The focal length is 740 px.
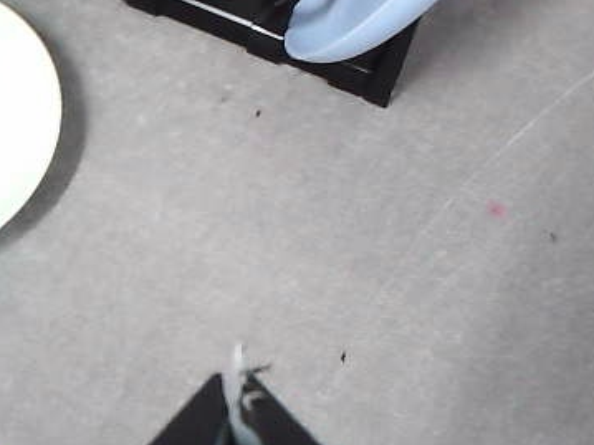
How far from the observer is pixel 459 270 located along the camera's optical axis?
1.488ft

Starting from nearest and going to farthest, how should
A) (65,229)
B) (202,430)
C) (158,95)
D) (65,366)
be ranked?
(202,430) → (65,366) → (65,229) → (158,95)

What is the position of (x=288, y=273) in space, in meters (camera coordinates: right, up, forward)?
(-0.005, -0.031, 0.444)

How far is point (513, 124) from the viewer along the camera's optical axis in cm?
49.3

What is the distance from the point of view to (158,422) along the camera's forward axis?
40.6cm

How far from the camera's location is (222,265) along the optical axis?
1.451 feet

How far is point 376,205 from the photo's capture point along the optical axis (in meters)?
0.465

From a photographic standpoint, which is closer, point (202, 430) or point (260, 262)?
point (202, 430)

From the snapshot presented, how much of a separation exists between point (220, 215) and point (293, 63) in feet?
0.381

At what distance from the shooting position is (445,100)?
49.7cm

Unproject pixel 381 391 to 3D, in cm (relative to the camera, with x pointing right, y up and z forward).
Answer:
(4.7, -9.5, 42.3)

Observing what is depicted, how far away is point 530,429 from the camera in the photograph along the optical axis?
0.423 metres

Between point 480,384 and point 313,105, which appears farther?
point 313,105

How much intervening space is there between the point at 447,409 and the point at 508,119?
0.191 meters

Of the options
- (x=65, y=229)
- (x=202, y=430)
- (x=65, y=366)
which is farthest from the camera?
(x=65, y=229)

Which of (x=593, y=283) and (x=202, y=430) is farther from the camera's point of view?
(x=593, y=283)

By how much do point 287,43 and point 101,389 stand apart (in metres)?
0.234

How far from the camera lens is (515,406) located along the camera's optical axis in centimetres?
42.7

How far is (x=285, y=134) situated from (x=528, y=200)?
6.11 inches

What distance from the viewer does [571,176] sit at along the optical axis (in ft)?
1.584

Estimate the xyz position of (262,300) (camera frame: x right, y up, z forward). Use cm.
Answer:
(-2.0, -4.6, 43.7)

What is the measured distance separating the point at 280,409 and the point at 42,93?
0.395 m

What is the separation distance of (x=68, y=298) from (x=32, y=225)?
52mm
